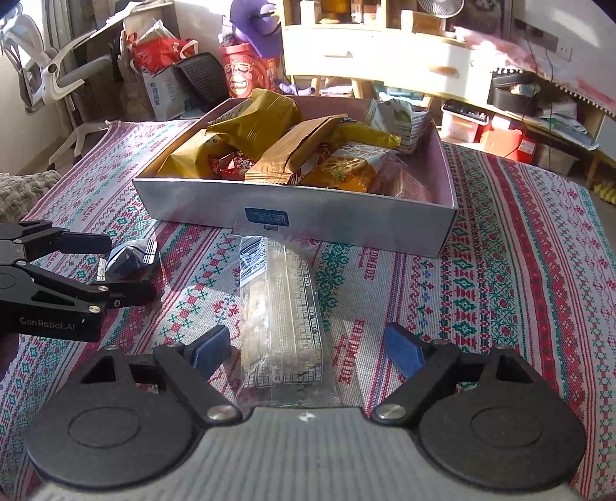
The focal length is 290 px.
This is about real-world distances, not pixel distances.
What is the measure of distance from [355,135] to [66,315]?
0.250m

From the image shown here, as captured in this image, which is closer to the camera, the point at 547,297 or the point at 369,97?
the point at 547,297

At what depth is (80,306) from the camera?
0.112 metres

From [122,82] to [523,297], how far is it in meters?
1.900

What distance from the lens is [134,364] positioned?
74 mm

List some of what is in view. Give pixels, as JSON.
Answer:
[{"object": "clear cracker packet", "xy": [279, 320]}, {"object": "chair", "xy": [50, 77]}]

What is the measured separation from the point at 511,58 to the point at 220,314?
1.120 metres

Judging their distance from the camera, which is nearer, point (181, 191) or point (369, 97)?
point (181, 191)

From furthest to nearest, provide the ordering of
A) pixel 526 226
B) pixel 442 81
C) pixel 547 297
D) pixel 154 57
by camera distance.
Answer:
pixel 154 57, pixel 442 81, pixel 526 226, pixel 547 297

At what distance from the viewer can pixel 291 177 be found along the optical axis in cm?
17.8

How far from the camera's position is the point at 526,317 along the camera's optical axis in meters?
0.152

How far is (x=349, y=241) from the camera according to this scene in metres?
0.198

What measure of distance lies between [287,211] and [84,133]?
1757mm

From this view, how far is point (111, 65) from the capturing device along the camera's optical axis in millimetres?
1041

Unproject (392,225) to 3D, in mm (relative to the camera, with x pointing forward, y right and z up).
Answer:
(177, 56, 23)

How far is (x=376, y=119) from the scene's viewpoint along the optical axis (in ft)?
0.816

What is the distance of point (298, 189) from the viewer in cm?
17.5

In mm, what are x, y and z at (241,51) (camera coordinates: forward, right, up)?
(954, -272, 894)
